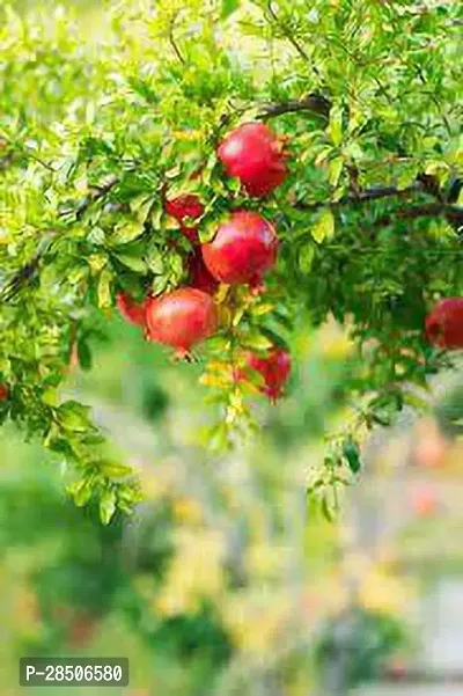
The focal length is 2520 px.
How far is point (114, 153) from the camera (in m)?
2.830
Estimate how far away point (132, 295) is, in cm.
288.7
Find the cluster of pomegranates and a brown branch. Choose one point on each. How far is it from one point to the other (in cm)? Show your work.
Cluster of pomegranates: at (221, 255), depth ≈ 275.3 cm
Brown branch: at (361, 197), depth ≈ 289.3 cm
Gap in the image plane ≈ 17.6 cm
Depth gap = 289.3 - 275.3 = 14.0 cm
Straight-line distance = √(gap in the image plane² + depth gap²) = √(17.6² + 14.0²) = 22.5 cm
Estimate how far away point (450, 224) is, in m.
2.977
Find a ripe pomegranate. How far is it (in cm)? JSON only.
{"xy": [242, 249], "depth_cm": 273.4}
